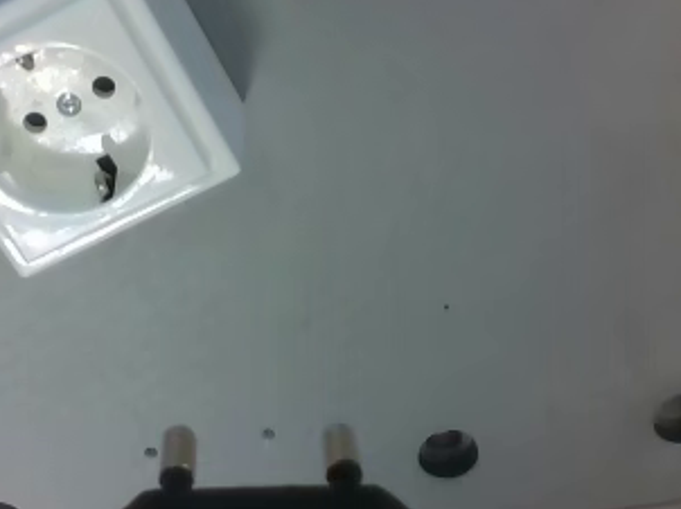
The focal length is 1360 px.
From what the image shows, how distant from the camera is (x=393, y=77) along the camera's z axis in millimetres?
359

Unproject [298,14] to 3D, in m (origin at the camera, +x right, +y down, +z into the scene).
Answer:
(-0.011, -0.061, 0.349)

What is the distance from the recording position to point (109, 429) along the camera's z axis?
40.1 cm

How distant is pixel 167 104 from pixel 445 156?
9.6cm

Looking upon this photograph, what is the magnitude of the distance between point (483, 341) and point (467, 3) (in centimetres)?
10.1

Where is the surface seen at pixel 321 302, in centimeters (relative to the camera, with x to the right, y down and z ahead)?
(-0.5, 1.4, 38.8)

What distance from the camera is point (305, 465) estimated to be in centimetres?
41.3

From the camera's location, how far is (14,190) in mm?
312

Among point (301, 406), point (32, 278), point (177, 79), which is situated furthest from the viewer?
point (301, 406)

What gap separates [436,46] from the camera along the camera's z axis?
0.357 meters

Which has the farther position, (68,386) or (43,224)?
(68,386)

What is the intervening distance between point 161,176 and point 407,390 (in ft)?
0.412

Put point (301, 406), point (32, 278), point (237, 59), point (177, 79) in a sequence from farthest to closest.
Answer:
point (301, 406) > point (32, 278) > point (237, 59) > point (177, 79)

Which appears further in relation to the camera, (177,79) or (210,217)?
(210,217)

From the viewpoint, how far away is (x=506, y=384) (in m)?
0.406

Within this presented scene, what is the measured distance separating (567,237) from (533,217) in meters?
0.012

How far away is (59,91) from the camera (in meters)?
0.317

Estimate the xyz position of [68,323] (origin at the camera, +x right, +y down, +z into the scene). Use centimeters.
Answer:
(-7.7, 2.0, 38.4)

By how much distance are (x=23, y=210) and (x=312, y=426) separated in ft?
0.425

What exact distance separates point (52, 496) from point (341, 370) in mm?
97

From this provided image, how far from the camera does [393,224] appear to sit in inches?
14.92

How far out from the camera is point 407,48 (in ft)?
1.169

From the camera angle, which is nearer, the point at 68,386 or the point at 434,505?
the point at 68,386
